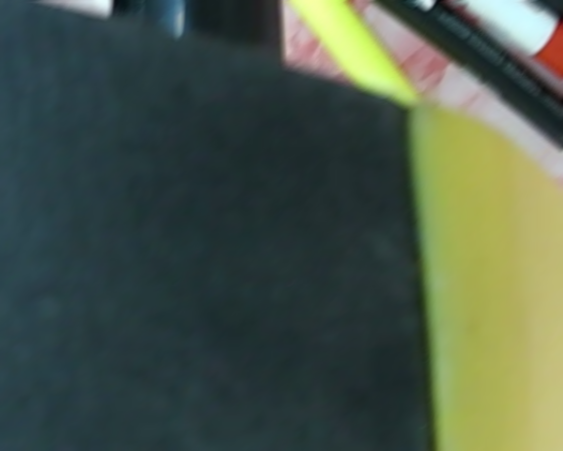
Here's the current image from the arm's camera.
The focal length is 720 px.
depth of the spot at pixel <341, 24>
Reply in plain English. Roughly 23.1 centimetres.
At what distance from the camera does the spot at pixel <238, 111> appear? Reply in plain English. Approximately 3.0 centimetres.
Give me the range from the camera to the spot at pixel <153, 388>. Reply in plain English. About 2.9 centimetres from the camera.
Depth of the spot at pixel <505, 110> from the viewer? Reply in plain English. Maybe 24.6 centimetres.
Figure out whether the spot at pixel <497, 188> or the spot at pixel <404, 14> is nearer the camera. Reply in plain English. It's the spot at pixel <497, 188>.
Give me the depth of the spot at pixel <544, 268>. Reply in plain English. I'd say 4.5 centimetres.
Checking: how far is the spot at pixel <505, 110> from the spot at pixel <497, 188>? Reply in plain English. I get 22.0 centimetres.
